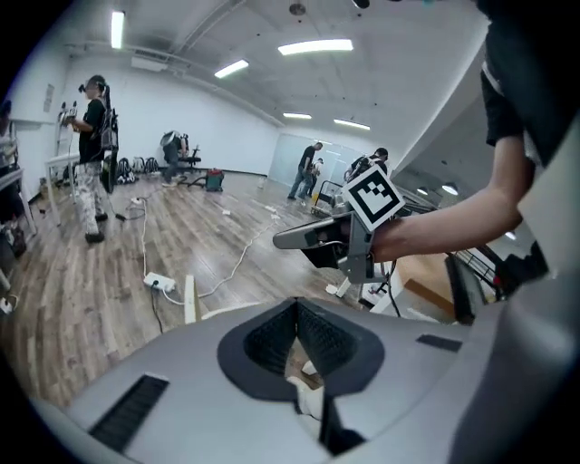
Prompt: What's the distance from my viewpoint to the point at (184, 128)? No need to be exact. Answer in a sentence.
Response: In camera coordinates, the point at (184, 128) has a depth of 287 centimetres.

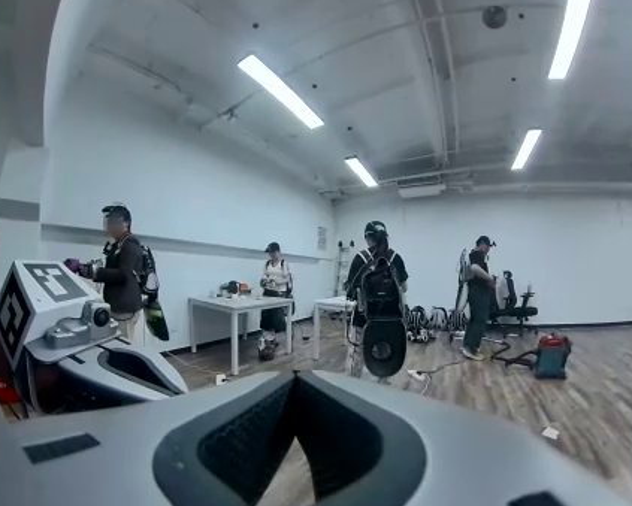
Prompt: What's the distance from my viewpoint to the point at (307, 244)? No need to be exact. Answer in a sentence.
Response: In camera coordinates, the point at (307, 244) has a depth of 468 centimetres.

